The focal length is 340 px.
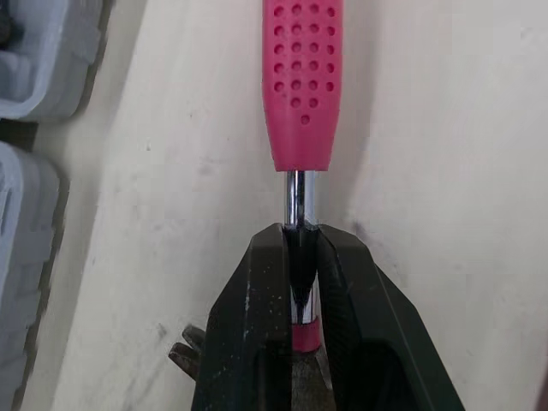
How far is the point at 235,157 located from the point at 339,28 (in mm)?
53

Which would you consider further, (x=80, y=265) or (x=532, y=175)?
(x=80, y=265)

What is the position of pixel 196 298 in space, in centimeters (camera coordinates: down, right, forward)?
(3.3, -2.9, 12.2)

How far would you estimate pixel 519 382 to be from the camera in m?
0.105

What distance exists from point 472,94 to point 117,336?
15.2cm

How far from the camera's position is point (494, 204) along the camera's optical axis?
10.5cm

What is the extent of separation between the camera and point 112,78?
125 millimetres

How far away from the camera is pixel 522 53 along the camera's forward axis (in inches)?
4.04

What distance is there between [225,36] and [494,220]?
0.361 feet

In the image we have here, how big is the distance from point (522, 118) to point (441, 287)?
59 mm

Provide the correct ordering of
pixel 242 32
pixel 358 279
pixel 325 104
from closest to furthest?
pixel 358 279 → pixel 325 104 → pixel 242 32

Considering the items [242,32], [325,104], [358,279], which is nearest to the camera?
[358,279]

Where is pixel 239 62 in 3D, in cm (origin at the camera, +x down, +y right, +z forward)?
(-5.1, -1.2, 11.7)

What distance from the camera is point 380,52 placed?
0.108 metres

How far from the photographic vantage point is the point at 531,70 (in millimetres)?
102

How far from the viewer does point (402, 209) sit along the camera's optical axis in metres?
0.109

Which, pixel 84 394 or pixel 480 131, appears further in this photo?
pixel 84 394

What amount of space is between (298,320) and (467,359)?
60 millimetres

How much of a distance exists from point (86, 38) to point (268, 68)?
0.075 m

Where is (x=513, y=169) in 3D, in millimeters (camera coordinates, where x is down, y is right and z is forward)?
(-12, 76, 104)

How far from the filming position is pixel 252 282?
0.068 m

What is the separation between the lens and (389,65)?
0.355 feet
